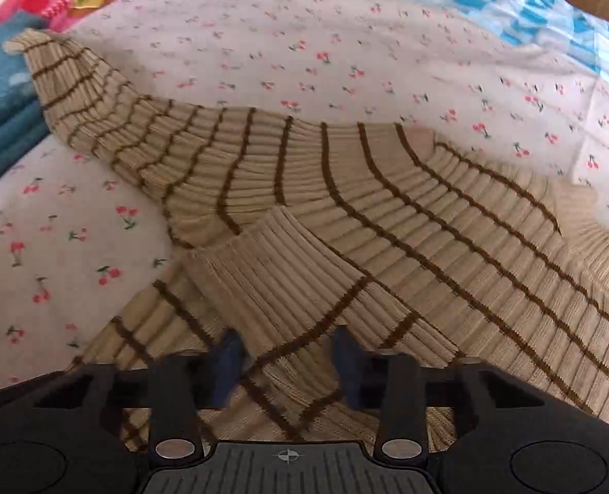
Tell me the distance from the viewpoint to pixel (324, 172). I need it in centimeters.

about 22.6cm

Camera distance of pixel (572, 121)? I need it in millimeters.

about 275mm

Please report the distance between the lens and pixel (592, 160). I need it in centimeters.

about 25.7cm

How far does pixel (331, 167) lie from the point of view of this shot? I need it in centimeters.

about 23.0cm

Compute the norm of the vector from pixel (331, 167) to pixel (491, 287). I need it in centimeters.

about 11.6cm

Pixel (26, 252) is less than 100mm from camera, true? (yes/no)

no

